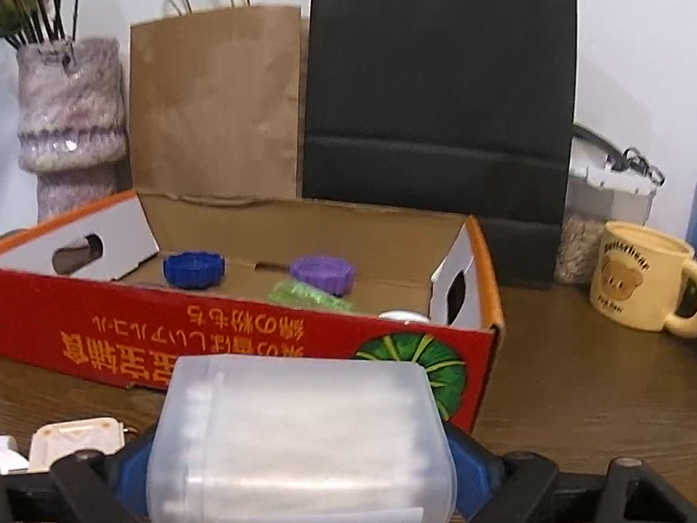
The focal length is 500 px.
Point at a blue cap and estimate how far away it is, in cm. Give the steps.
Pixel: (190, 270)
Edge pixels: (163, 270), (224, 270)
Size in the image = 224 - 163 = 61 px
Actual size ≈ 5.4 cm
Distance = focal length * actual size / size in the image = 500 * 5.4 / 61 = 44.3 cm
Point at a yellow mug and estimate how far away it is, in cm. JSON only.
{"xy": [643, 267], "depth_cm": 35.9}
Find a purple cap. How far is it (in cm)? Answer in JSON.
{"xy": [328, 273], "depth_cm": 40.9}
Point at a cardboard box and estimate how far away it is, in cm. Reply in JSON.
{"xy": [71, 294], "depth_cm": 25.9}
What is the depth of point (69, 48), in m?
0.425
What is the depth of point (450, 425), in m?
0.134
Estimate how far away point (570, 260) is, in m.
0.459
